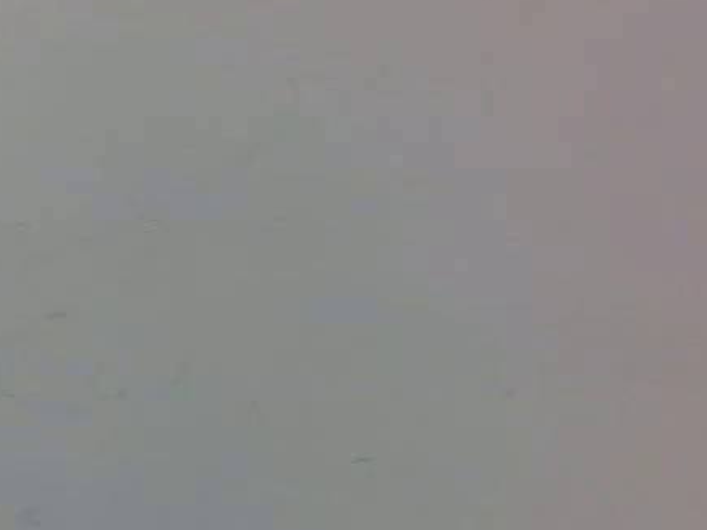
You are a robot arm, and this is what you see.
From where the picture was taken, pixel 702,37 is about 0.602m away.
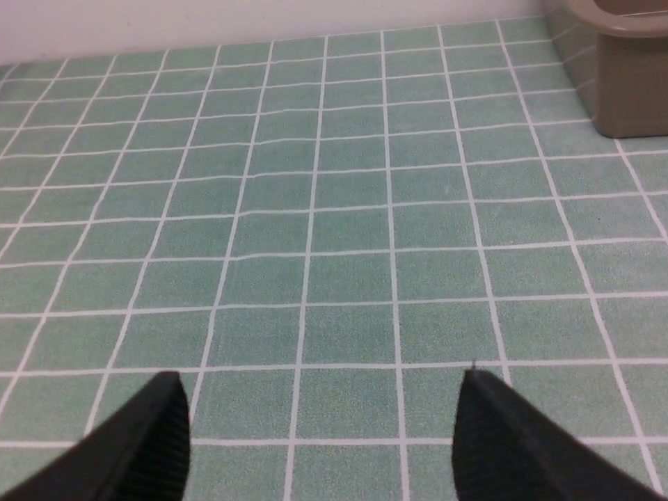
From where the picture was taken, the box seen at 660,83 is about 0.390m away.
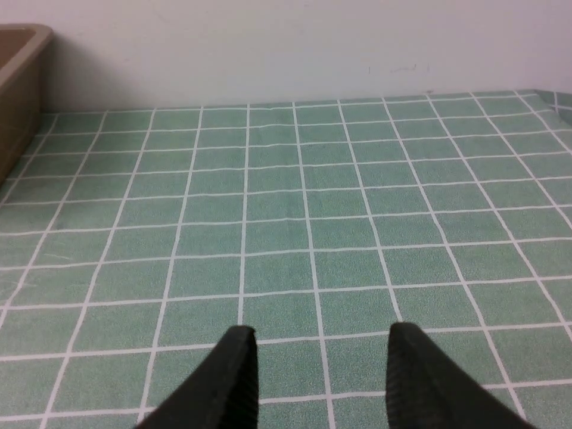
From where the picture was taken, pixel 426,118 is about 0.550m away.
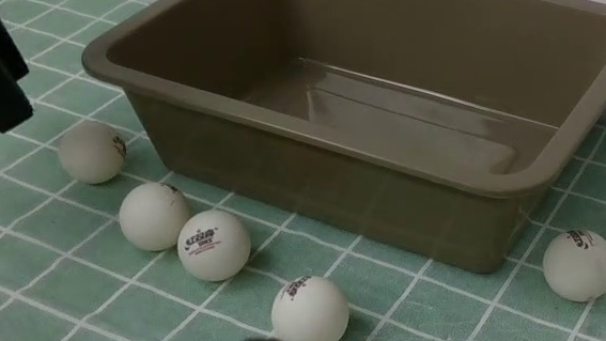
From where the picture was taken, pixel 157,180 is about 0.665m away.
